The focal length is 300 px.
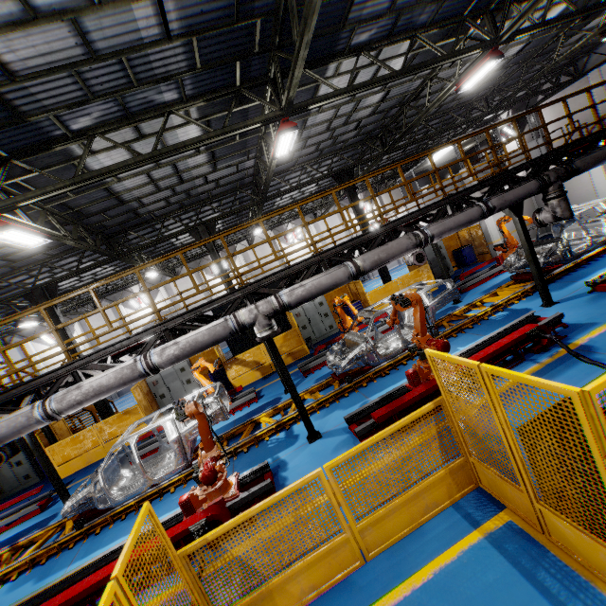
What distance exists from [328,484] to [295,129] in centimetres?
865

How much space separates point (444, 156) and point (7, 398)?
24976 millimetres

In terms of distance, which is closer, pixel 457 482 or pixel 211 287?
pixel 457 482

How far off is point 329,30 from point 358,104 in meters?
5.03

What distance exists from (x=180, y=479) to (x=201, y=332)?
4.71 m

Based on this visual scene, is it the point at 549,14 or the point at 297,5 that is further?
the point at 549,14

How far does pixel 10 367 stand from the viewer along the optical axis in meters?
6.24

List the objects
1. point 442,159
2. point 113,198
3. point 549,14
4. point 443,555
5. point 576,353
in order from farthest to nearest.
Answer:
point 442,159
point 549,14
point 113,198
point 576,353
point 443,555

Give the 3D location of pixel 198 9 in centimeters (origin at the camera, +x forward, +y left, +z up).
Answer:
(567, 196, 549)

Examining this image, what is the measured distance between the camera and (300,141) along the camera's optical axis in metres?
13.3

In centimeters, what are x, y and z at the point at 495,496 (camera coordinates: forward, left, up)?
(420, -267, -268)

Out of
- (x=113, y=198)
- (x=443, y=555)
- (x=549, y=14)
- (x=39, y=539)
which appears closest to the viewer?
(x=443, y=555)

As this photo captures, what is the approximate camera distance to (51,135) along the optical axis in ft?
23.2

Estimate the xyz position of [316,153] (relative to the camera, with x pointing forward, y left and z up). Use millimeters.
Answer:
(15867, -719, 7810)

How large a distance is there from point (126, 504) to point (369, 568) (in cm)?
702

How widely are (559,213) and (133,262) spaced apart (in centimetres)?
1823

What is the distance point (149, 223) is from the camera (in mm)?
14711

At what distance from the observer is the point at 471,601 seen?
3.26 metres

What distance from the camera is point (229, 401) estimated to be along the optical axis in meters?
9.69

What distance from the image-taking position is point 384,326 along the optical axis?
1284cm

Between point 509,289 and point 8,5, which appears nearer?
point 8,5

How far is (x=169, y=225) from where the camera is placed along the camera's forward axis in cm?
1659

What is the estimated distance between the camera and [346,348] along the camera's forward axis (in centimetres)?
1058
